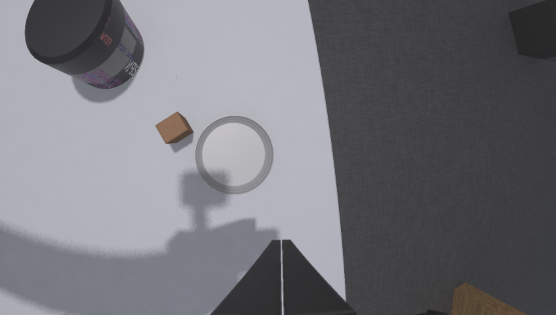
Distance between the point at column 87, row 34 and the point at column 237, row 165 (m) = 0.179 m
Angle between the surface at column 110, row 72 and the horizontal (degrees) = 90 deg
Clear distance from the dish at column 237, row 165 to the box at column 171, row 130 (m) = 0.007 m
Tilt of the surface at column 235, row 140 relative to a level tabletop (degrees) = 0 deg
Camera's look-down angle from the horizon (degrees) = 76 deg
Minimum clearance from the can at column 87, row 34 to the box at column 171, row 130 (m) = 0.065 m
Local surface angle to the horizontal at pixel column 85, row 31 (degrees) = 0 deg
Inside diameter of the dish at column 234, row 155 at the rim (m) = 0.074 m
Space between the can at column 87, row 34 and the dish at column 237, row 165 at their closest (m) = 0.091 m
